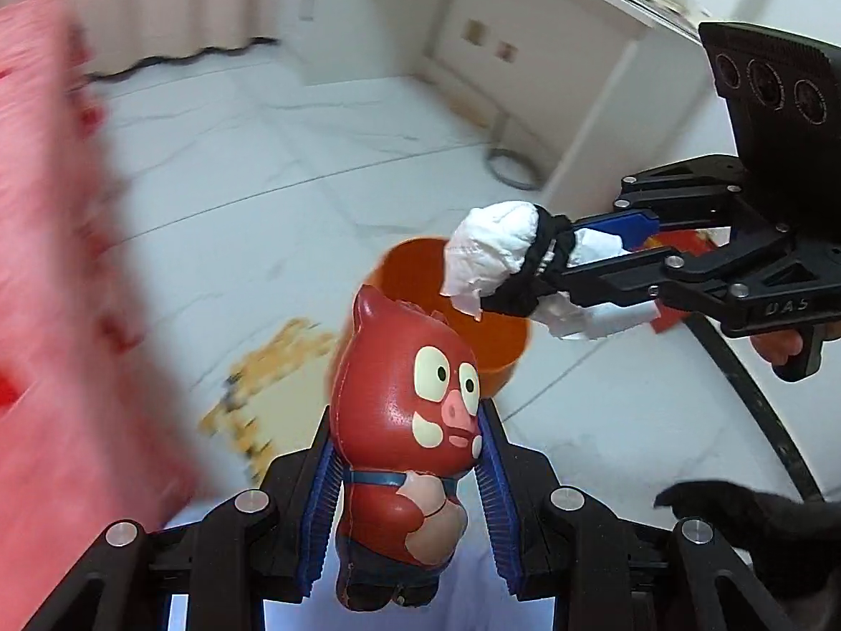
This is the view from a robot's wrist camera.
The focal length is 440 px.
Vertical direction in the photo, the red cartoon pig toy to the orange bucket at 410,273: up.
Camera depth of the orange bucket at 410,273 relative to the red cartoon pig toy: farther.
